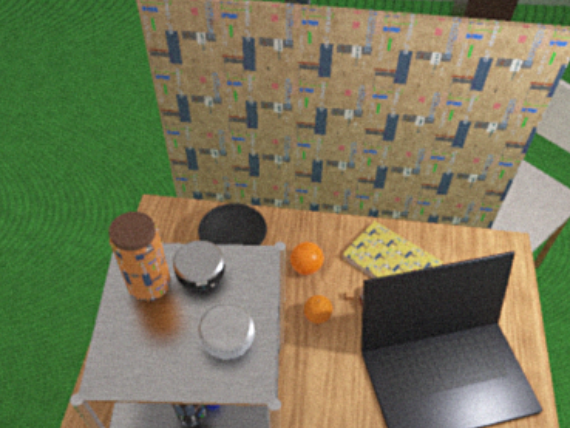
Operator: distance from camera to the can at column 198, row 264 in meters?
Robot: The camera is 0.98 meters from the can at column 198, row 264.
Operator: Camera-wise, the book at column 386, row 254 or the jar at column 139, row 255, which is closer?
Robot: The jar is closer to the camera.
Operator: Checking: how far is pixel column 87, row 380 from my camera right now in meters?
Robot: The depth is 0.87 meters.
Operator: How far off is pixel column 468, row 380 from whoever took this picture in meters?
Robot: Looks like 1.27 meters.
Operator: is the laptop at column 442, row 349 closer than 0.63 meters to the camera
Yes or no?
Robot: No
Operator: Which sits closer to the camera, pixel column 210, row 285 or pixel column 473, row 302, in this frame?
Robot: Pixel column 210, row 285, I think.
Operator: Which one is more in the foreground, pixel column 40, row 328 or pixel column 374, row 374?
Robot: Going with pixel column 374, row 374.
